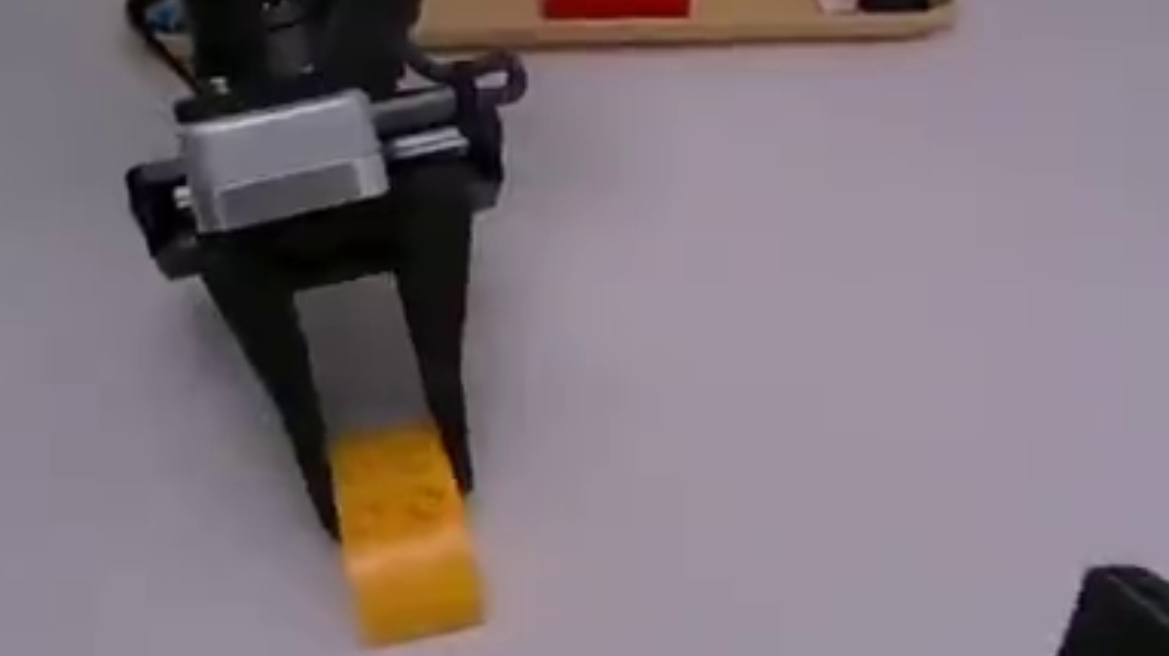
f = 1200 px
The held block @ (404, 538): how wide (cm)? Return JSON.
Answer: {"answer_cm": 3.3}
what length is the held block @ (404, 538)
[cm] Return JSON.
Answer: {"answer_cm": 5.5}
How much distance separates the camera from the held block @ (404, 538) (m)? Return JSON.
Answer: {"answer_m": 0.302}
